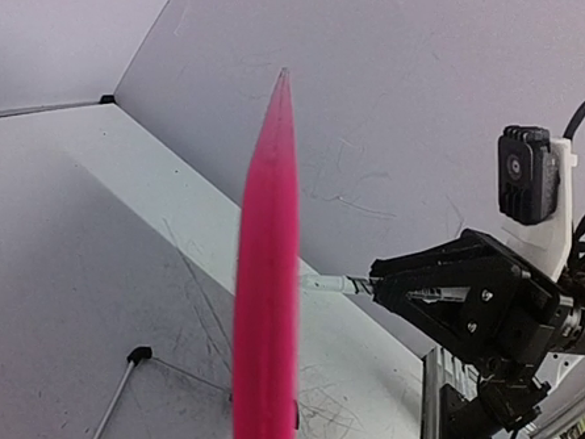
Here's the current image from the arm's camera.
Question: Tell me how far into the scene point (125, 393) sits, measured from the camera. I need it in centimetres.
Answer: 32.8 cm

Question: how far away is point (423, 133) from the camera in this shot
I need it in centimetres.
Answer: 65.3 cm

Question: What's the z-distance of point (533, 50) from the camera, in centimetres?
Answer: 57.1 cm

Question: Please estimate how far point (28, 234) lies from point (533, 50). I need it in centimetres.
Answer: 69.7 cm

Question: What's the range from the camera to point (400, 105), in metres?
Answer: 0.654 m

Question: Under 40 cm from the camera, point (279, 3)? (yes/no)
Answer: no

